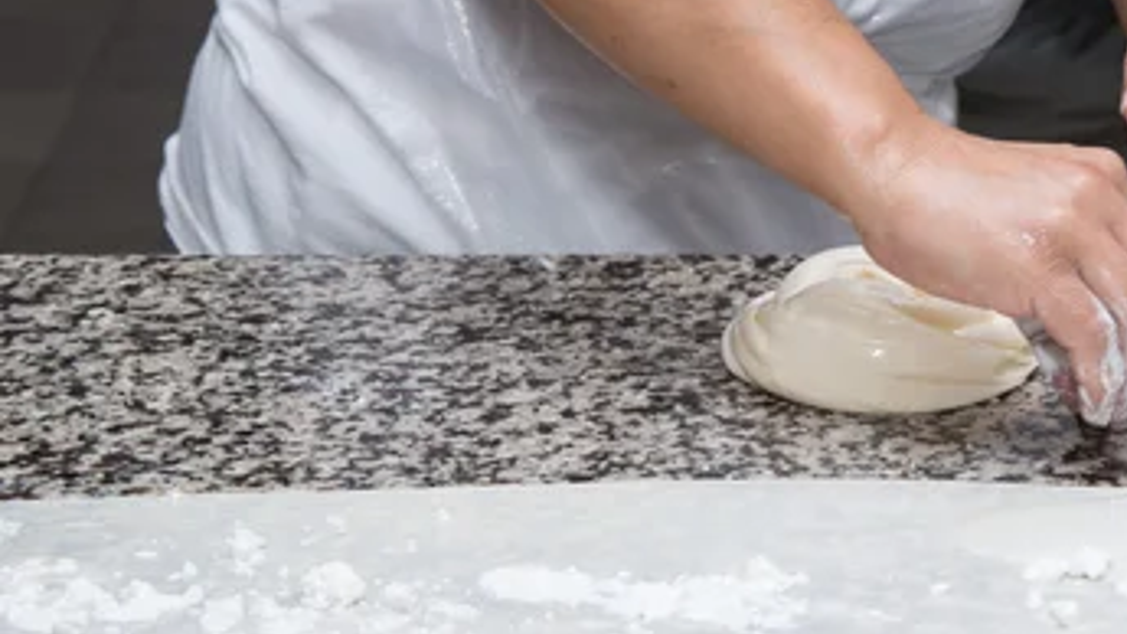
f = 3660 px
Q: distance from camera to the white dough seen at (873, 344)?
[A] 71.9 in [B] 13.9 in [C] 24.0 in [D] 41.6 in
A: A
